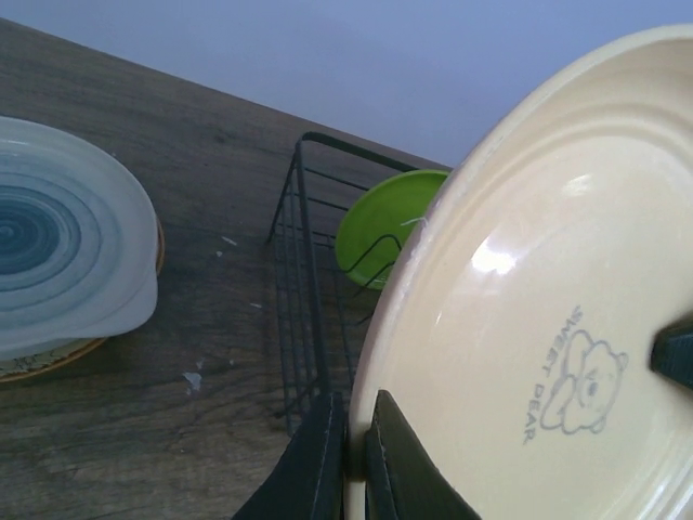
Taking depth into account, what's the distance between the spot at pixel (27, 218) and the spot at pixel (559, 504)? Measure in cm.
34.9 centimetres
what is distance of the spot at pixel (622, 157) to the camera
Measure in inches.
5.0 inches
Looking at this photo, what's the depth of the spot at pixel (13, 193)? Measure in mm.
296 millimetres
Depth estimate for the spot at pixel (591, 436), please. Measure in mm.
146 millimetres
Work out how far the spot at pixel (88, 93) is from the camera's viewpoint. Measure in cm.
41.8 centimetres
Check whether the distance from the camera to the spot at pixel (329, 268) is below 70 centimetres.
Yes
